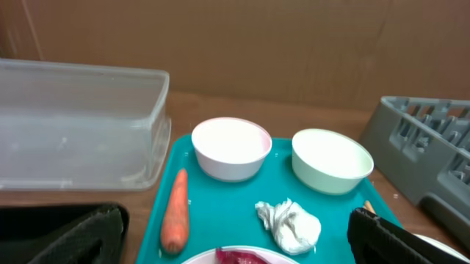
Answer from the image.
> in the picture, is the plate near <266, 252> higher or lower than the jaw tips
Lower
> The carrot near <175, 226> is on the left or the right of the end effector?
left
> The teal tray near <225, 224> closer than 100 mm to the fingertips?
No
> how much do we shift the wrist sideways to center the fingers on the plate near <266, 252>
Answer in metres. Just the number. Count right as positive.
0.031
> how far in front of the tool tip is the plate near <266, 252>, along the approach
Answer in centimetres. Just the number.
8.5
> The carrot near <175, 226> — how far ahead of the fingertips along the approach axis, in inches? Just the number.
4.0
